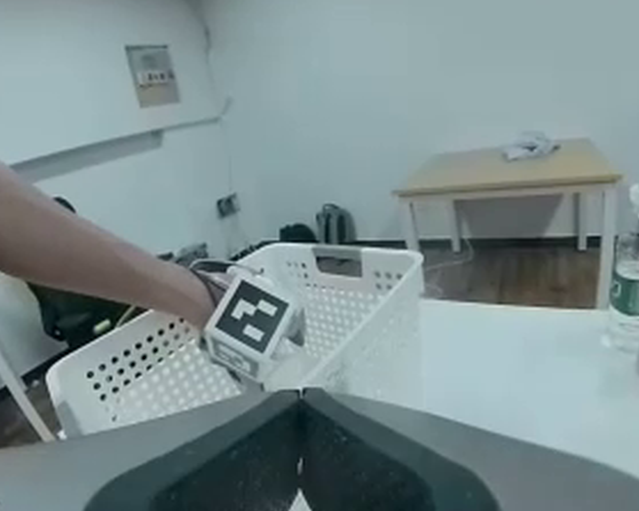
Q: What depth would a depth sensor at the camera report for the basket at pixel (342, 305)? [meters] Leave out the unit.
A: 0.48
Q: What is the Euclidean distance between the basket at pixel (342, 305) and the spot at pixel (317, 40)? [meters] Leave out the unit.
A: 2.61
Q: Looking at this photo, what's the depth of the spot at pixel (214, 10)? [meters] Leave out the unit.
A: 2.73
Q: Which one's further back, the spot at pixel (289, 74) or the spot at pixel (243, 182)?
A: spot at pixel (243, 182)
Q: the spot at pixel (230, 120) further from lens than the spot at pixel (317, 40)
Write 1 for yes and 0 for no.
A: 1
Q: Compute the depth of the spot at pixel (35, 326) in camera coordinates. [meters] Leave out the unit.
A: 2.03
